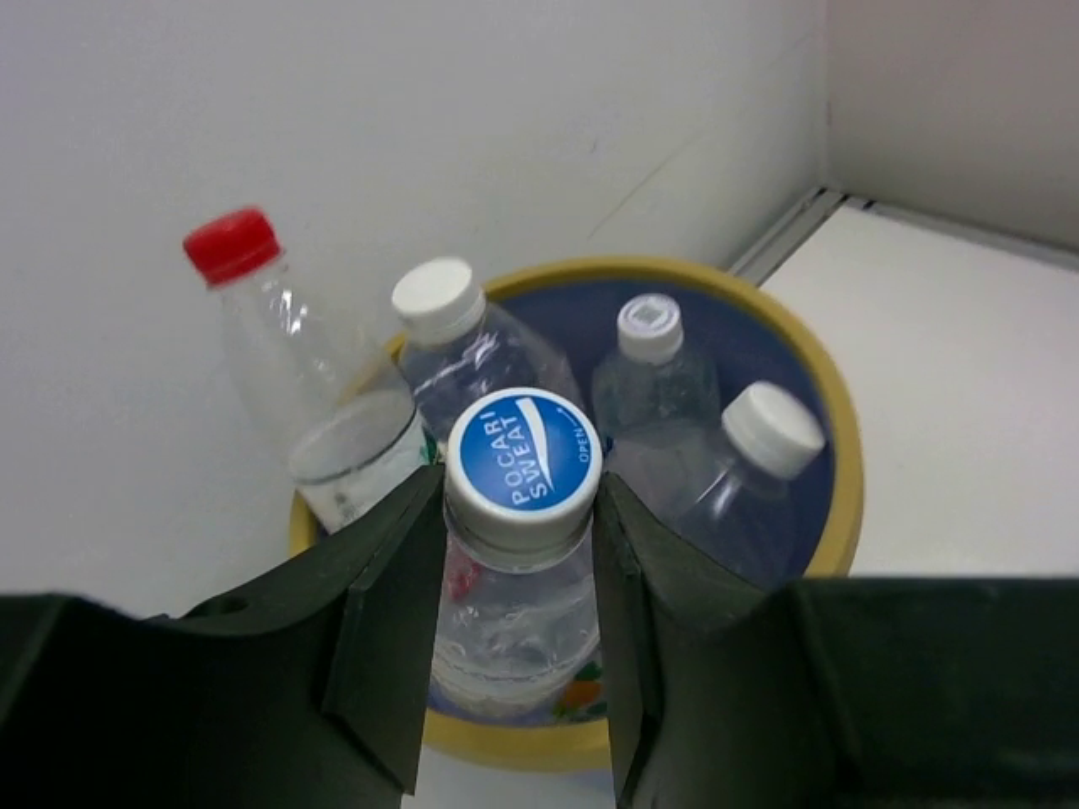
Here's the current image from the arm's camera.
Prompt: If we cropped this photo down to only its left half, would the bottle located at x=321, y=386 still be in it?
A: yes
B: no
Response: A: yes

Prompt: Which side of the bottle located at x=321, y=386, left or right in the camera view, faces away from the wide white cap located at x=769, y=425?
A: right
B: left
Response: B: left

Prompt: Does moving the wide white cap located at x=769, y=425 to the image centre require decreasing its x-coordinate?
A: no
B: yes
Response: B: yes

